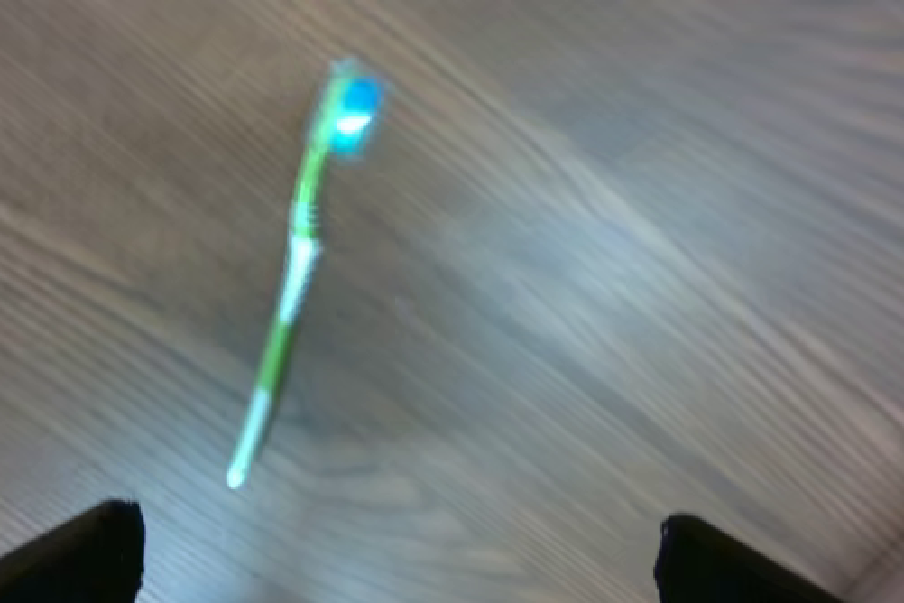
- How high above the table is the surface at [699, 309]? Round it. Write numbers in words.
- Zero inches
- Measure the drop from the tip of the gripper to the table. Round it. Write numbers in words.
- Seven inches
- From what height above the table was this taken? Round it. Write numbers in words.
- Ten inches
